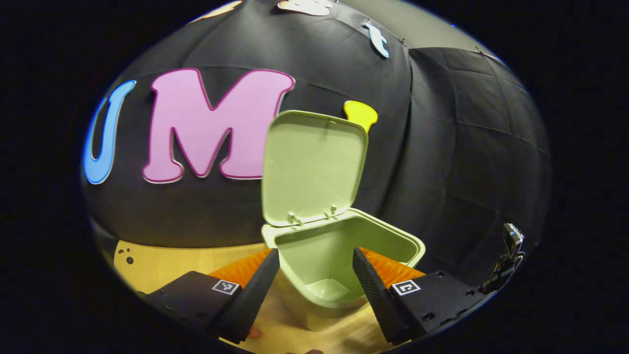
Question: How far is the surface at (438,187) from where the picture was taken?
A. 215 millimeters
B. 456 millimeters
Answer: B.

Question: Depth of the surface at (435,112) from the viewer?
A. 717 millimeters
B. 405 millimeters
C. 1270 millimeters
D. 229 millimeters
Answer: B.

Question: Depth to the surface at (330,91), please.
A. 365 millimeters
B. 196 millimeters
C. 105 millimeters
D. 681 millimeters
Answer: A.

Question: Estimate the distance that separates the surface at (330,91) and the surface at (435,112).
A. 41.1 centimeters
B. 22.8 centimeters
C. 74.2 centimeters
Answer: A.

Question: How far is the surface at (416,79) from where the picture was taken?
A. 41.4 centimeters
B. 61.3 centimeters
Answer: A.

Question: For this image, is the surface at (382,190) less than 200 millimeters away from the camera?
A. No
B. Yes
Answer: A.

